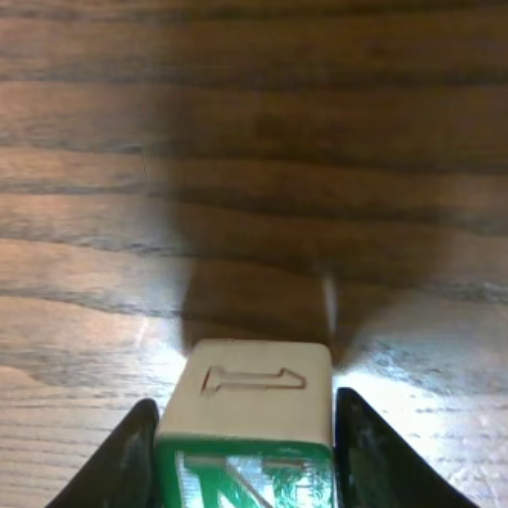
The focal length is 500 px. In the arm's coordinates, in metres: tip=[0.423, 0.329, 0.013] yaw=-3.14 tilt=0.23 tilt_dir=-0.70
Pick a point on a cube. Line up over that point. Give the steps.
Cube: pixel (245, 467)
Spot straight below the gripper: (233, 438)
Offset right in the picture: about 0.004 m
Offset up in the picture: about 0.005 m, ignoring height (the point only appears below the landing spot because of the viewpoint)
Picture right, in the arm's axes = (cos(yaw), sin(yaw)) = (cos(-3.14), sin(-3.14)) = (-1.000, -0.002)
Picture up, in the arm's axes = (-sin(yaw), cos(yaw)) = (0.002, -1.000)
Move = offset right * picture right + offset up * picture up = 0.004 * (-1.000, -0.002) + 0.005 * (0.002, -1.000) = (-0.004, -0.005) m
Goal = tip + move = (0.423, 0.329) + (-0.004, -0.005) = (0.419, 0.324) m
Distance to move = sqrt((-0.004)^2 + (-0.005)^2) = 0.006 m
Lined up before moving (within 0.02 m)? 0.006 < 0.02, so yes
